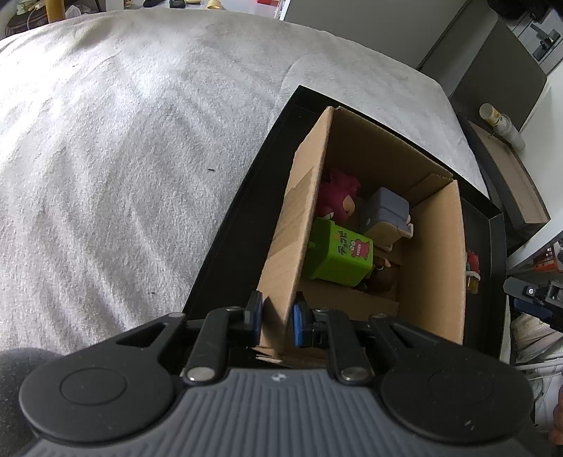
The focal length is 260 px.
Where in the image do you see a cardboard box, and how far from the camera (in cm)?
(436,267), 18.3 cm

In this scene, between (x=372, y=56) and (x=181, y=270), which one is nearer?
(x=181, y=270)

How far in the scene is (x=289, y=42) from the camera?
34.0cm

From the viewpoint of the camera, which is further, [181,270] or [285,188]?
[285,188]

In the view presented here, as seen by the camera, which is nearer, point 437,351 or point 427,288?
point 437,351

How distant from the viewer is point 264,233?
205mm

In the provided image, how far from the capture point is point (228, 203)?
205 millimetres

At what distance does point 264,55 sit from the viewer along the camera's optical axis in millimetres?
299

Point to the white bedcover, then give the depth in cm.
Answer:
[123, 158], 18.9 cm

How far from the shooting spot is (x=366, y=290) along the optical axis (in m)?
0.204

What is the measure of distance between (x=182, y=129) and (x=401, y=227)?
225mm

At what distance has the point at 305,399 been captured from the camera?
0.051 m

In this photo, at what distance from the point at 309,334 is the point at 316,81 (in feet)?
1.115

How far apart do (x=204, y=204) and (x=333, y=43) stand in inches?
17.61

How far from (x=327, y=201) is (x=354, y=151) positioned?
5.0 centimetres

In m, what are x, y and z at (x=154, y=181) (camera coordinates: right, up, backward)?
(-0.129, 0.056, -0.191)

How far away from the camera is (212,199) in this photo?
0.661 ft

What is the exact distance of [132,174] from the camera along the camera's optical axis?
18.7cm

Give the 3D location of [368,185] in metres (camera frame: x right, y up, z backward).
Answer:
(0.065, 0.055, -0.222)

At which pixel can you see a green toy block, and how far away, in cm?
(340, 258), 16.8 cm
